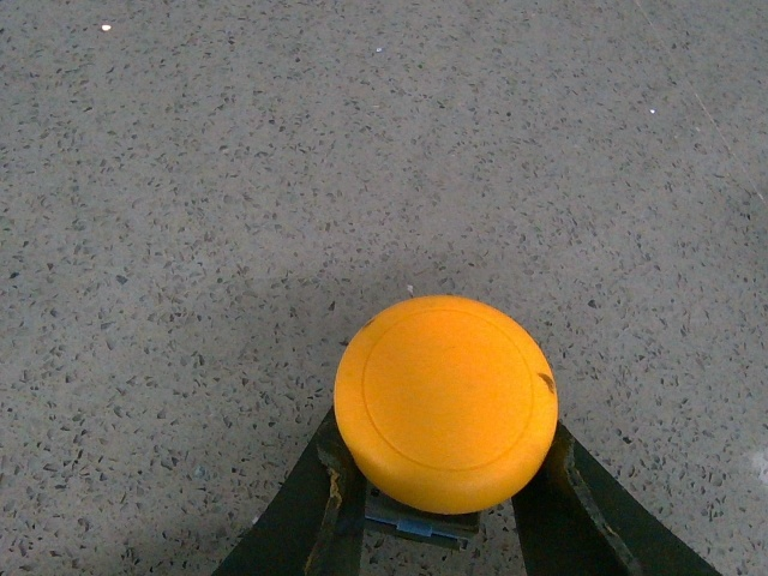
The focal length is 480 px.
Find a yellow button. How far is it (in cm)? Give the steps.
Location: (447, 395)
Endpoints: (335, 405), (556, 405)
Apparent size = 556 - 335 = 221 px
Physical size ~ 3.5 cm
Depth = focal length * physical size / apparent size = 480 * 3.5 / 221 = 7.6 cm
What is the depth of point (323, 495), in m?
0.067
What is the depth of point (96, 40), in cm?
19.9
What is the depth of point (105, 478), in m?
0.133
